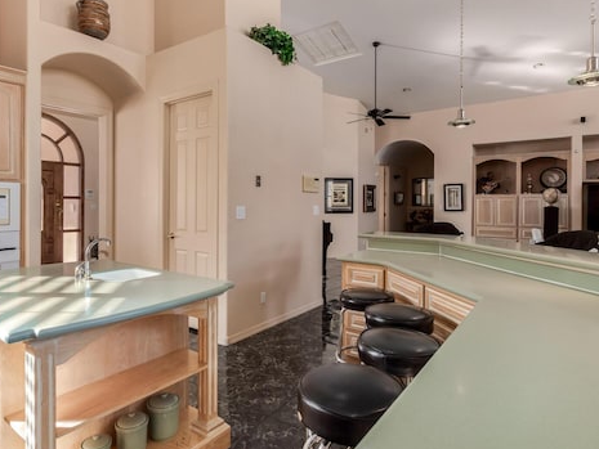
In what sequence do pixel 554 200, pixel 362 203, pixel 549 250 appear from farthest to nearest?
pixel 362 203 > pixel 554 200 > pixel 549 250

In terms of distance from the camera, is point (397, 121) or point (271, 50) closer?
point (271, 50)

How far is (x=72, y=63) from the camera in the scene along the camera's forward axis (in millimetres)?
3563

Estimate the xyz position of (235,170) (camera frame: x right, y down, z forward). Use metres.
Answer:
(-0.60, -0.50, 3.43)

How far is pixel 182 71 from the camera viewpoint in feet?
11.8

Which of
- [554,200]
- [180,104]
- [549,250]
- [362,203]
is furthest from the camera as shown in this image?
[362,203]

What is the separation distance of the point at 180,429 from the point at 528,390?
1.63 metres

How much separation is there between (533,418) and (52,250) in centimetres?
735

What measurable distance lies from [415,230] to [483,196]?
177 cm

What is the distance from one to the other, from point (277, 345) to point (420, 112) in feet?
23.0

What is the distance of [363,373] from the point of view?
1.37 meters

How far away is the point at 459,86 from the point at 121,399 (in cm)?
749

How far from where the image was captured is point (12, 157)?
295 centimetres

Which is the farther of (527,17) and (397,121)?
(397,121)

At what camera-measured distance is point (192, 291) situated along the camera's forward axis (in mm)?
1737

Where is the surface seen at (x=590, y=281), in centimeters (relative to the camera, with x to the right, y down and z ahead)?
(145, 28, 205)

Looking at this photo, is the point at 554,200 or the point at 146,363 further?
the point at 554,200

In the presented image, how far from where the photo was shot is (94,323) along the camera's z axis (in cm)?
132

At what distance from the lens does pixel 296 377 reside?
2.87m

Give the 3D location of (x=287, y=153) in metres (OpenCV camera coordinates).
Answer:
(-0.14, -0.78, 4.11)

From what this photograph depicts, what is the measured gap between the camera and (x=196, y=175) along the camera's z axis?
3.63 meters

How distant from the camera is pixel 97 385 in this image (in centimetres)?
164

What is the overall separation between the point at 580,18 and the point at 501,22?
2.93 feet
